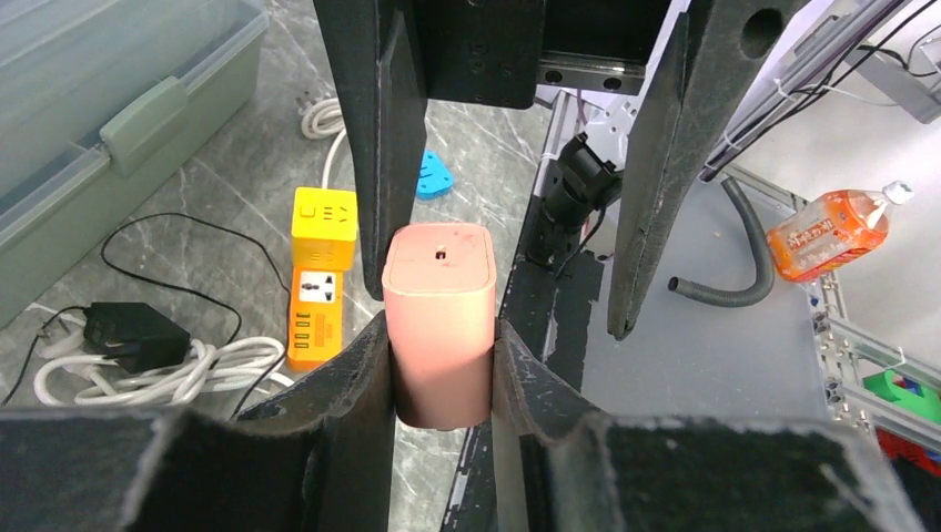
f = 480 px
(1) Give your best guess for how wide the black adapter @ (139, 338) is.
A) 0.084 m B) 0.162 m
Solution: A
(2) What is the distance between the camera and the pink plug adapter @ (439, 274)?
A) 0.114 m B) 0.059 m C) 0.422 m D) 0.219 m
Solution: A
(3) Give the depth of the black adapter @ (139, 338) relative to the camera.
A) 0.226 m B) 0.136 m C) 0.082 m D) 0.375 m
Solution: D
